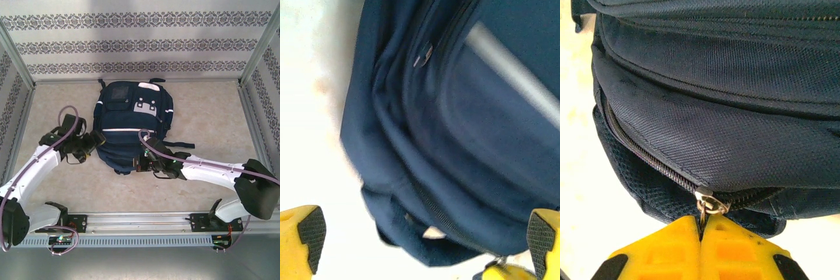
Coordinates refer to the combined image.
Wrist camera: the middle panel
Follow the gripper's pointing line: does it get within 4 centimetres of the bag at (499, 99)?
no
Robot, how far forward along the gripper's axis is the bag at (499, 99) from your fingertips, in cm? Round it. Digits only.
10
